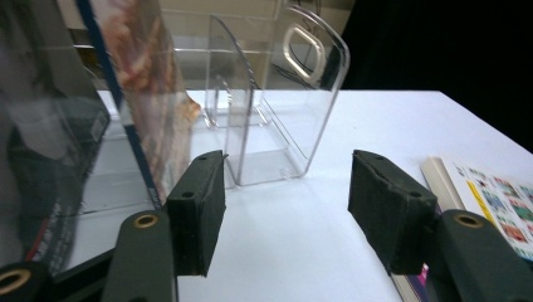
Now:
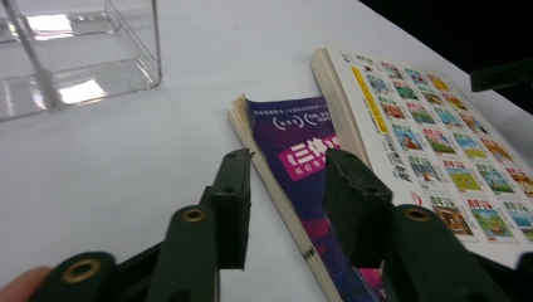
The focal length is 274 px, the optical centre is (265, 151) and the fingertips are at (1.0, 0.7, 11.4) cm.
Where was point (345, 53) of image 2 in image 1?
[458, 166]
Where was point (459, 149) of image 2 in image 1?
out of view
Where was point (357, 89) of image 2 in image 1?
[475, 205]
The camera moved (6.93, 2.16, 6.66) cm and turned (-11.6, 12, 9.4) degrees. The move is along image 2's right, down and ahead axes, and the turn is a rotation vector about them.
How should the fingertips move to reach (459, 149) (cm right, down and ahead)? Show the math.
In image 1: out of view, so can't triangulate
Estimated depth ≈ 24.4 cm
Right of the camera ≈ 17.5 cm
Down from the camera ≈ -0.2 cm
Offset = (right, down, depth) - fingertips = (17.5, -0.2, 24.4) - (1.0, 0.7, 11.4) = (16.5, -0.9, 13.0) cm
Between the fingers? no
